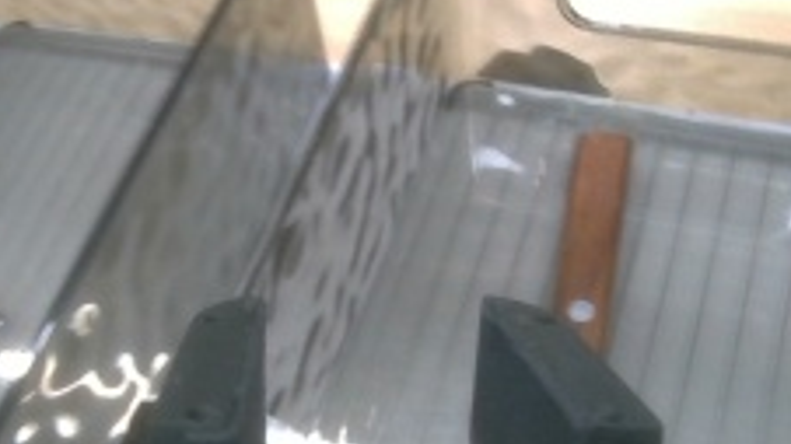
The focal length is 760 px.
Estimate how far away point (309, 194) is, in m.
0.169
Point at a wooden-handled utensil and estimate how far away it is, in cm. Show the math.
Pixel: (593, 228)
Opposite edges: (560, 236), (616, 243)
Apparent size = sqrt((616 - 560)**2 + (243 - 236)**2) = 56 px
Real size ~ 1.5 cm
Distance = focal length * real size / apparent size = 760 * 1.5 / 56 = 20.4 cm
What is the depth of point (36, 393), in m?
0.154
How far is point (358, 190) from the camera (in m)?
0.197
